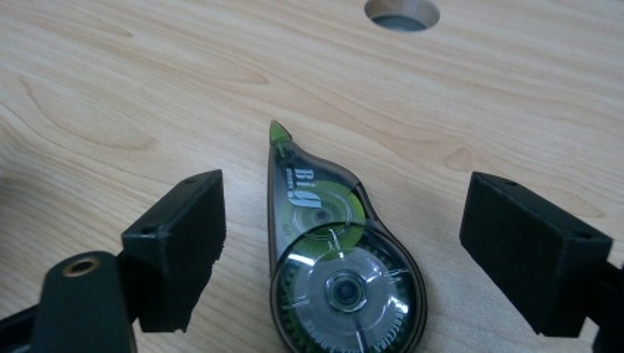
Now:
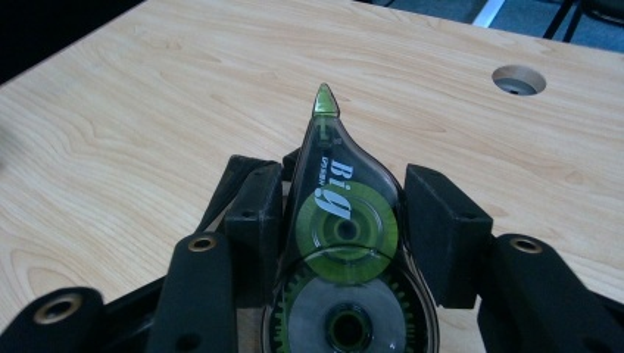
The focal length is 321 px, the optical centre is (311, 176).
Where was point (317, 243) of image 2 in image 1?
moved
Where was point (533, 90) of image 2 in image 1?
[421, 27]
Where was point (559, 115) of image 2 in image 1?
[451, 60]
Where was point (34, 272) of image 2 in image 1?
out of view
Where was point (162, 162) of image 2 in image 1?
out of view
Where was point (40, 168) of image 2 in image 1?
out of view
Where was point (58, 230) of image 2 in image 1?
out of view
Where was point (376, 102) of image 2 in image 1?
[174, 38]
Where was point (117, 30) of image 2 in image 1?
out of view
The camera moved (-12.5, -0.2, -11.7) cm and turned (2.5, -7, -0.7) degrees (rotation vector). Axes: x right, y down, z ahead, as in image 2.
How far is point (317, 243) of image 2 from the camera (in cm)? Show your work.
Same point in image 1: it moved, so can't triangulate
Estimated depth ≈ 8.1 cm
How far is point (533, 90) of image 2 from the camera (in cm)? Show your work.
Same point in image 1: (421, 27)
Lens distortion: small
Without the rotation = (421, 27) rotated by (-2.5, 7, 0.7) degrees = (466, 38)
Shift in x = 466 − 533 = -67 px
Pixels from centre = 466 − 311 = 155 px
Depth = (focal length × move right − pixels from centre × move ahead) ÷ shift = (321 × (-12.5) − 155 × (-11.7)) ÷ (-67) = (-4012.5 − (-1813.5)) ÷ (-67) = -2199 ÷ (-67) = 32.8 cm
